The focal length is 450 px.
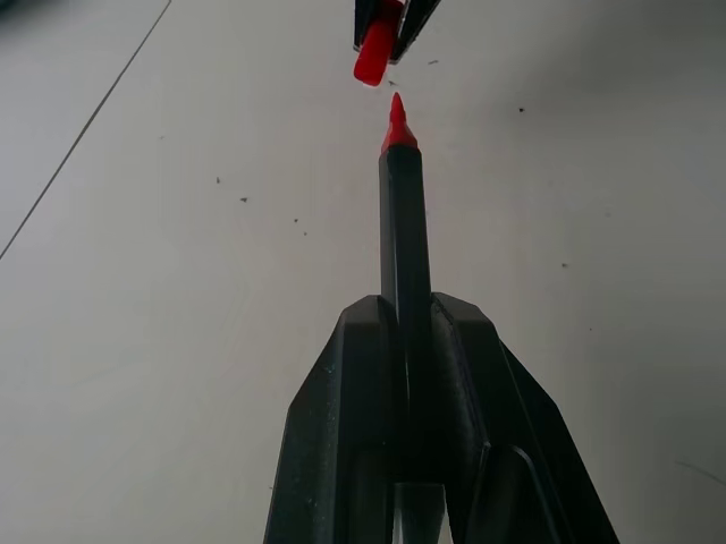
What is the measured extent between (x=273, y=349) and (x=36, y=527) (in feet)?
0.286

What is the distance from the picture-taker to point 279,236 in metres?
0.179

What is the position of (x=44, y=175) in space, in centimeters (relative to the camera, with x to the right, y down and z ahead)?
(-16.8, -5.2, 23.4)

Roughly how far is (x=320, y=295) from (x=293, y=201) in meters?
0.049

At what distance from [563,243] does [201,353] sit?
0.132 m

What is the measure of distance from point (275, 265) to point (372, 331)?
10.4cm

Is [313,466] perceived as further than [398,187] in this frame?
No

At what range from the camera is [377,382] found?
0.211 feet

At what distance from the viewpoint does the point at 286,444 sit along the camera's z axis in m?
0.062

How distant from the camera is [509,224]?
0.532ft

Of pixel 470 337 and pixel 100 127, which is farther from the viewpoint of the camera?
pixel 100 127

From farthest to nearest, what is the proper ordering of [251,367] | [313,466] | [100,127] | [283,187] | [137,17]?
[137,17], [100,127], [283,187], [251,367], [313,466]

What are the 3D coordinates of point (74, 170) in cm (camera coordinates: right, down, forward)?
(-15.0, -5.4, 23.0)

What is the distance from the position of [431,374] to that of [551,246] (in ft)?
0.322

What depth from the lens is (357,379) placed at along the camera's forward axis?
2.55 inches

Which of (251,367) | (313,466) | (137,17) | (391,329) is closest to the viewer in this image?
(313,466)

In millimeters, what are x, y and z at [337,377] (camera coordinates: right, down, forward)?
(-4, 16, 67)

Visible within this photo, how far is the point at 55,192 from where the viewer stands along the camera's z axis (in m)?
0.224

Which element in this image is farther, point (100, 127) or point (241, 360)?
point (100, 127)

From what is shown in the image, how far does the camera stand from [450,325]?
75 mm

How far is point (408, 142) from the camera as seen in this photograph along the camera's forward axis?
107 millimetres

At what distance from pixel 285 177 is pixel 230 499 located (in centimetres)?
12.7

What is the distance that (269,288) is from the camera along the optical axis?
0.544ft
